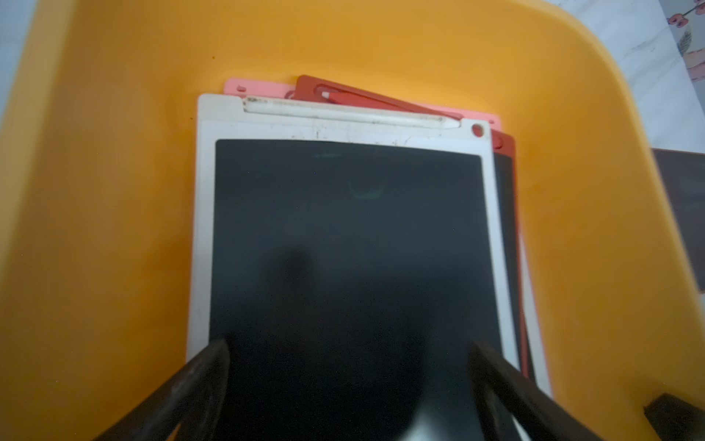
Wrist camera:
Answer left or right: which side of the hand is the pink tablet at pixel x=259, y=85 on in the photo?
Left
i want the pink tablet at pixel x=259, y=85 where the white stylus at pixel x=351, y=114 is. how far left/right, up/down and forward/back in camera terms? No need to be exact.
0.05 m to the right, 0.02 m down and 0.02 m back
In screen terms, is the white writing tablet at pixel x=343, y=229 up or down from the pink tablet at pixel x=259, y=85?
Down
